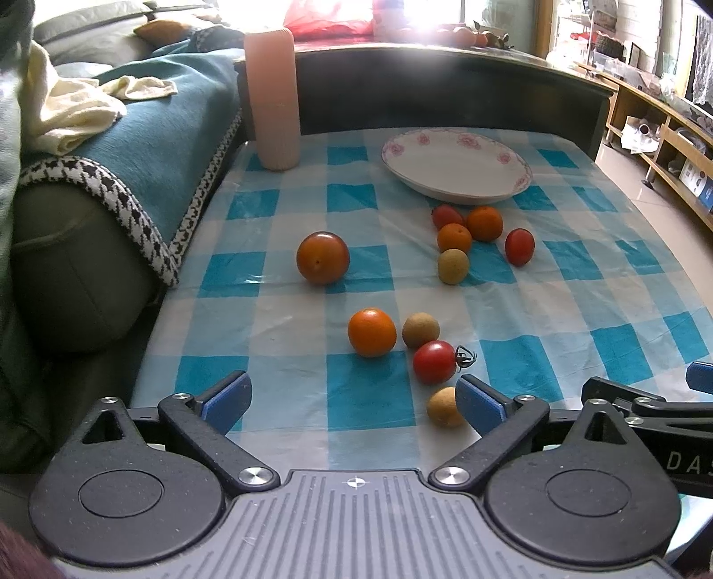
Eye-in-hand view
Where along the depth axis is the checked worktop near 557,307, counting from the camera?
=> 25.0 cm
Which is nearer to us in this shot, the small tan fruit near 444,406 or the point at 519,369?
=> The small tan fruit near 444,406
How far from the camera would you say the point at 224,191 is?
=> 37.9 cm
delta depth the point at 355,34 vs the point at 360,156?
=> 24.4 cm
